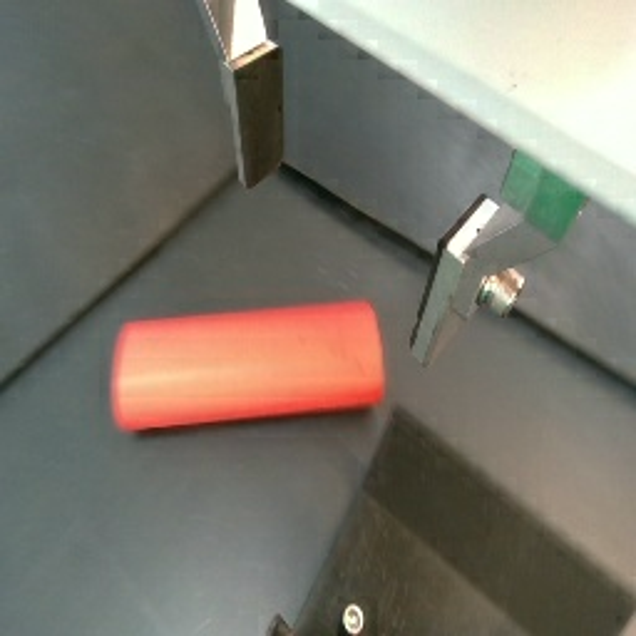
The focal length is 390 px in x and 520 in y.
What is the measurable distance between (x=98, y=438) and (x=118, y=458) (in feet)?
0.056

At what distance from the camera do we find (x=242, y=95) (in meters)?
0.155

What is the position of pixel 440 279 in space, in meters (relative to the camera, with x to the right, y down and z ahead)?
(0.041, -0.010, 0.122)

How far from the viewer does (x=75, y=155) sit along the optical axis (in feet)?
0.880

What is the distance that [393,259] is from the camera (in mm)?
310

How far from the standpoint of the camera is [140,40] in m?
0.295

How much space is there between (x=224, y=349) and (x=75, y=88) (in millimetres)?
183

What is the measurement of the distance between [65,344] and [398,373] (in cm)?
22.6

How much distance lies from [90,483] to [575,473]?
11.15 inches

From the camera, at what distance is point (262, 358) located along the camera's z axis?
0.220 meters

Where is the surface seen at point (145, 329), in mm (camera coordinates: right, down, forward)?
(-97, 4, 228)

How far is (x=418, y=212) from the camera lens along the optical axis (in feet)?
0.997

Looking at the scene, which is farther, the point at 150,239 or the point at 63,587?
the point at 150,239

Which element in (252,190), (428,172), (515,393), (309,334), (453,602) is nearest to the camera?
(453,602)

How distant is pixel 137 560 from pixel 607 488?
26.6 centimetres

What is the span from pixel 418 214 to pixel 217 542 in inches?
8.83

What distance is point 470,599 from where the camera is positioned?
190 mm

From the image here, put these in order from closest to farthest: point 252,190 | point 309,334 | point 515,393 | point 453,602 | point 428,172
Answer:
point 453,602, point 309,334, point 515,393, point 428,172, point 252,190

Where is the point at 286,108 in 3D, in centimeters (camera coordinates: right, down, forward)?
(-2.1, -14.4, 35.0)

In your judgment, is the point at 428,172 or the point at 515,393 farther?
the point at 428,172

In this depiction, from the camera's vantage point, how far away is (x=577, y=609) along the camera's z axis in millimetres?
174

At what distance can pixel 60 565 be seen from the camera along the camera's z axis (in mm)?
200

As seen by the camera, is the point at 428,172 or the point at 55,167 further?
the point at 428,172
